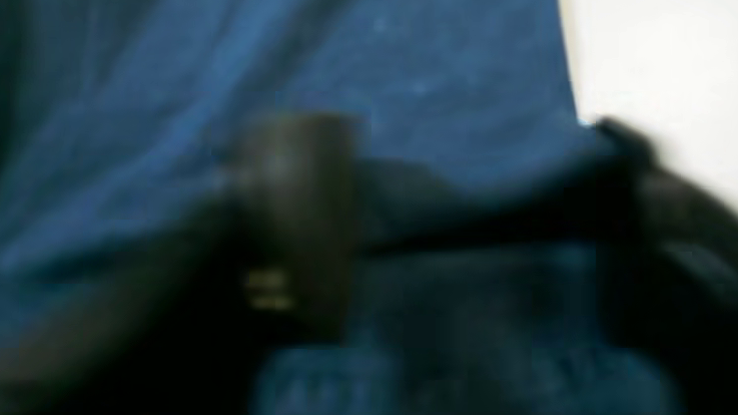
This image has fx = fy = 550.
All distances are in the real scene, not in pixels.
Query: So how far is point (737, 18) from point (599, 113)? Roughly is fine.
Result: 0.04 m.
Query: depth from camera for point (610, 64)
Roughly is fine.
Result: 0.12 m.
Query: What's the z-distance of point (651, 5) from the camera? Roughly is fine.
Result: 0.13 m.
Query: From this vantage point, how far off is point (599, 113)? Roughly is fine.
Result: 0.12 m.
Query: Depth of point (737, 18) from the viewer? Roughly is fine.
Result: 0.12 m.
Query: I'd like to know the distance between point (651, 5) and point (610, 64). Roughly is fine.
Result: 0.02 m.
